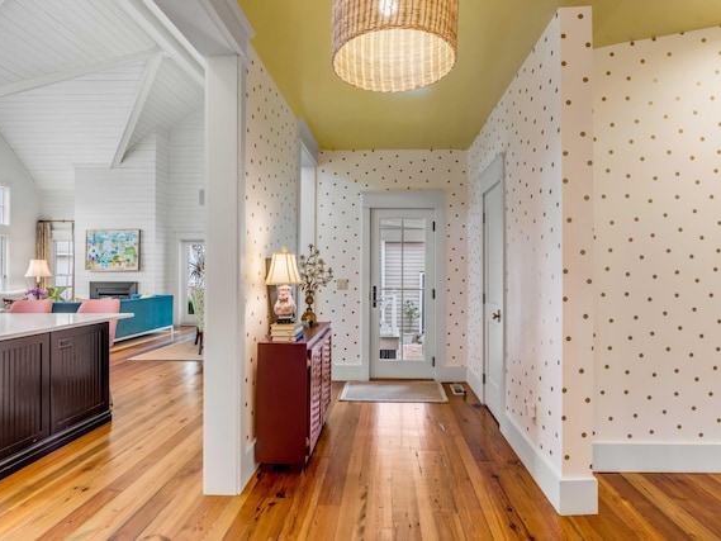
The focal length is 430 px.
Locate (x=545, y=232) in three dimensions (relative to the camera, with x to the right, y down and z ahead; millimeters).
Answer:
(1065, -218, 2400)

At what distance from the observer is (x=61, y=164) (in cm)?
949

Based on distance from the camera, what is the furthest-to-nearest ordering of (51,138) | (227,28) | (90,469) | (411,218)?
(51,138)
(411,218)
(90,469)
(227,28)

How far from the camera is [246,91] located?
249 centimetres

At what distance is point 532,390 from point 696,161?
1.72 metres

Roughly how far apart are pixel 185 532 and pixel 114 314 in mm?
2264

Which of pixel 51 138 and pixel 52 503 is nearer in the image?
pixel 52 503

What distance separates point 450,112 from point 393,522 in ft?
10.4

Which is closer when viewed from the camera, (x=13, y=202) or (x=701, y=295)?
(x=701, y=295)

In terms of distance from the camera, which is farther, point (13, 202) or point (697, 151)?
point (13, 202)

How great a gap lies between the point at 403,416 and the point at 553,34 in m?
2.95

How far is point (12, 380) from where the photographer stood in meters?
2.73

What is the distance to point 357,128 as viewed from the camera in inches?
165

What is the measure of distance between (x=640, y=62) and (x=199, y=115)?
919 centimetres

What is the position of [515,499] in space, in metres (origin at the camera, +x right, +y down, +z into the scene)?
(0.84, 1.24, 2.26)

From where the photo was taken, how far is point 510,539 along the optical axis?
1914mm

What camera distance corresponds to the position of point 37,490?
2475 mm

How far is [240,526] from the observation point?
6.79ft

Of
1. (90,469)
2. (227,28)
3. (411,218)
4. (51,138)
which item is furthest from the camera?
(51,138)

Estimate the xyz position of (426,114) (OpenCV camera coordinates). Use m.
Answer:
(0.60, -1.40, 3.79)

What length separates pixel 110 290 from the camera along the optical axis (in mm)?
9179

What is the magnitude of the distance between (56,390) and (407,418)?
2600 millimetres

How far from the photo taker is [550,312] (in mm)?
2326
